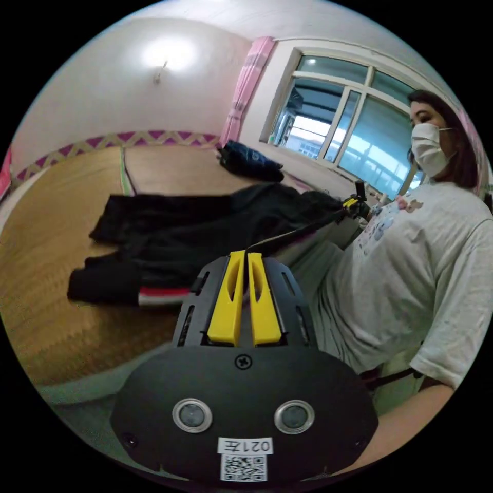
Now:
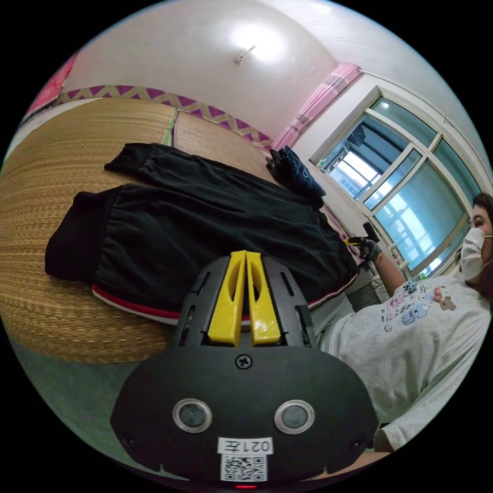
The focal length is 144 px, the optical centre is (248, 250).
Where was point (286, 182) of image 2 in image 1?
[243, 171]
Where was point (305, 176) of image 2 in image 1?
[256, 159]
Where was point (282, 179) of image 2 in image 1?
[239, 171]
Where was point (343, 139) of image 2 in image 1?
[283, 109]
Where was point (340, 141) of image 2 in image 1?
[281, 111]
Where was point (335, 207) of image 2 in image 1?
[299, 173]
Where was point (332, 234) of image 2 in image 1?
[298, 198]
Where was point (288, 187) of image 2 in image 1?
[245, 174]
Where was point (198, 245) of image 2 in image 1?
[180, 247]
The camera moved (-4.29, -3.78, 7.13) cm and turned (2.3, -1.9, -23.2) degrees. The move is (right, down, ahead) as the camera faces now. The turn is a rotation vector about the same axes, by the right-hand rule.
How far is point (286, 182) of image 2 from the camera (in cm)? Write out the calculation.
Match in image 1: (243, 171)
Lens distortion: too large to triangulate
Depth ≈ 74.8 cm
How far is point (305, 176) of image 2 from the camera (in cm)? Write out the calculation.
Match in image 1: (256, 159)
Lens distortion: too large to triangulate
Depth ≈ 73.2 cm
